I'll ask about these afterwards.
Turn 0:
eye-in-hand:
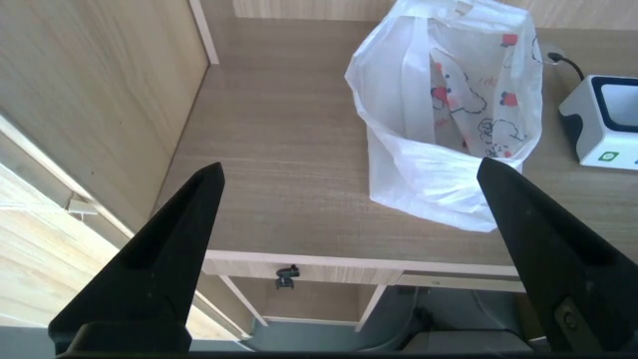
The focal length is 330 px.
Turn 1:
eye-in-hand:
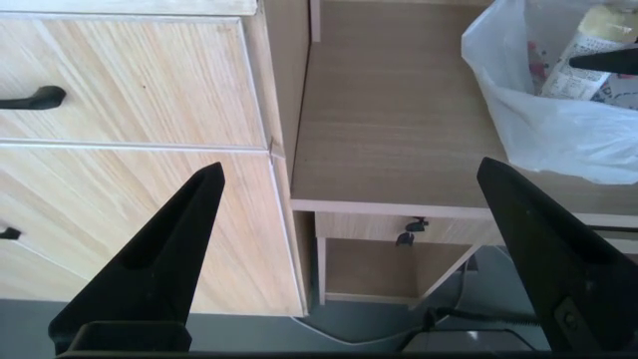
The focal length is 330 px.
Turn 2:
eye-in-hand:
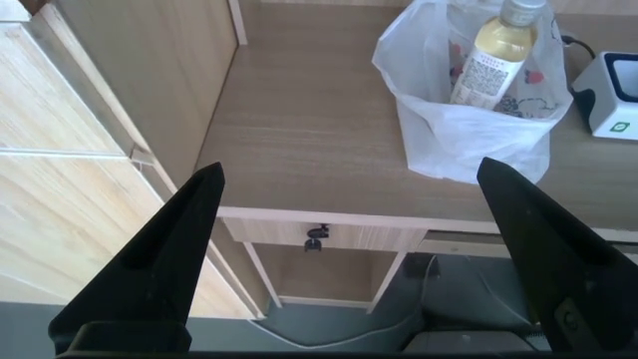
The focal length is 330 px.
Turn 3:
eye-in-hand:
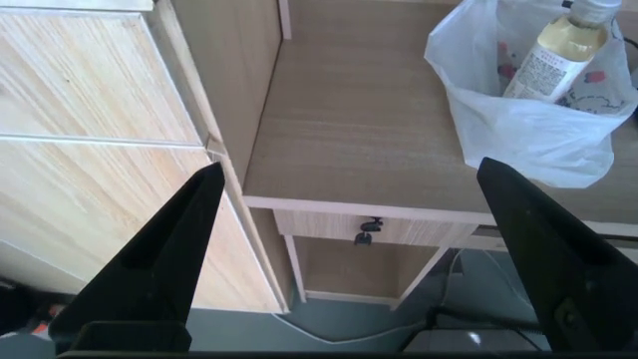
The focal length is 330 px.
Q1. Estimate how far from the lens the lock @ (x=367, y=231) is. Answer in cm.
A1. 43.0

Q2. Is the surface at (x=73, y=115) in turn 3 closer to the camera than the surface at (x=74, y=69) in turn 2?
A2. no

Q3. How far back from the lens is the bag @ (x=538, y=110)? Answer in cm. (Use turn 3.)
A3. 33.9

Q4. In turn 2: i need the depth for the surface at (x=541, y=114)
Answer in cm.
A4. 37.0

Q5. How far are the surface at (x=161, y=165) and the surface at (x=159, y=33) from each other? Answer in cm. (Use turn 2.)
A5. 12.9

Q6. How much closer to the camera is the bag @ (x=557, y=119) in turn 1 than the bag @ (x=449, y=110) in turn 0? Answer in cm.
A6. 10.7

